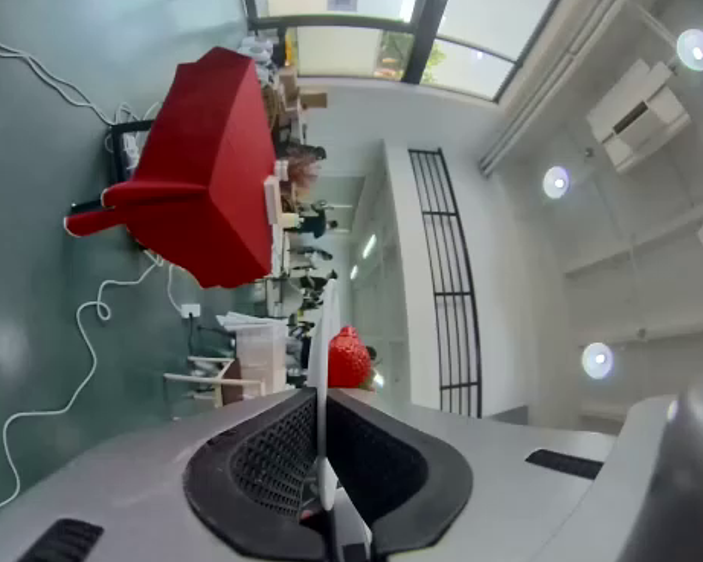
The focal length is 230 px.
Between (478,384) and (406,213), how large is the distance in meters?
3.13

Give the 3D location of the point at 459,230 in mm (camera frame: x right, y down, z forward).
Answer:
(2018, -916, 4139)

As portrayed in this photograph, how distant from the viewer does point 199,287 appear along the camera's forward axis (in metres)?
1.61

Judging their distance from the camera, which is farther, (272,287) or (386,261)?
(386,261)

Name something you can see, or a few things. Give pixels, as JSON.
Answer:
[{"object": "strawberry", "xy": [349, 358]}, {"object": "plate", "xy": [317, 346]}]

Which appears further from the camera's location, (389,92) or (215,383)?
(389,92)

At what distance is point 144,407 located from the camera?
866mm

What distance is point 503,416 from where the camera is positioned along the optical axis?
352.6cm

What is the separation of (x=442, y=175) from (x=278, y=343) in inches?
176.49

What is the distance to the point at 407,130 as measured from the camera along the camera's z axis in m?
4.05

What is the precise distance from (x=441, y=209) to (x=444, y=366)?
278.5 cm

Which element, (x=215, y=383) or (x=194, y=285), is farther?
(x=194, y=285)

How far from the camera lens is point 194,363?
1436mm

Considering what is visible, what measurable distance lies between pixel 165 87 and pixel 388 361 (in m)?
5.09

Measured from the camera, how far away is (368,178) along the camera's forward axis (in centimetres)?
543.8

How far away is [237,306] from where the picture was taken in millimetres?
2571

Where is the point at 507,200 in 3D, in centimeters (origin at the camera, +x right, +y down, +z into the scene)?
(341.9, -171.2, 452.2)

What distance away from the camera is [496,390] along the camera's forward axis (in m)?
3.60
